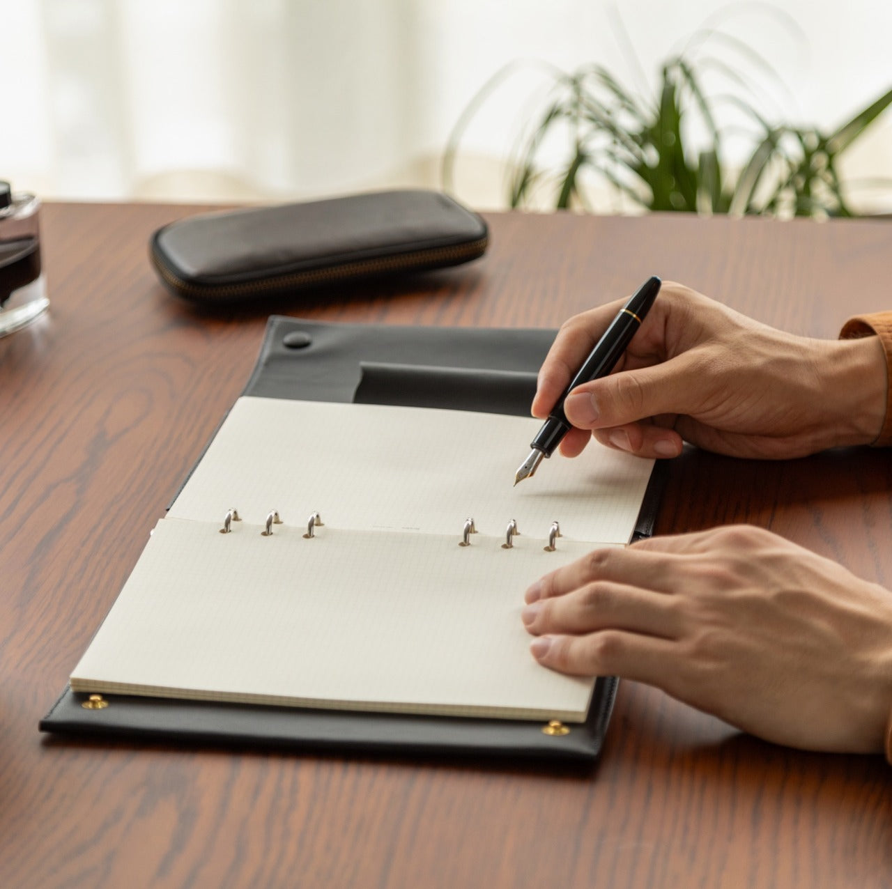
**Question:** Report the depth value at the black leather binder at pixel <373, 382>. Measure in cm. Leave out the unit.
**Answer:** 82.1

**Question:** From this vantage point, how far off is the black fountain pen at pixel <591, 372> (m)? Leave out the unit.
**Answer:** 0.778

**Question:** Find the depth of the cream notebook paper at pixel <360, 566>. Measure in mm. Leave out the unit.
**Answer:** 685

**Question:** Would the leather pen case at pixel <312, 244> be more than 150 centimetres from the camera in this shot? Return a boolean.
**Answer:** false

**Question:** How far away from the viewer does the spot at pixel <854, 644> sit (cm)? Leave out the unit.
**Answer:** 62.7

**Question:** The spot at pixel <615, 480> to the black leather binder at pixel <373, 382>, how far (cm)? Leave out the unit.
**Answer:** 13.3

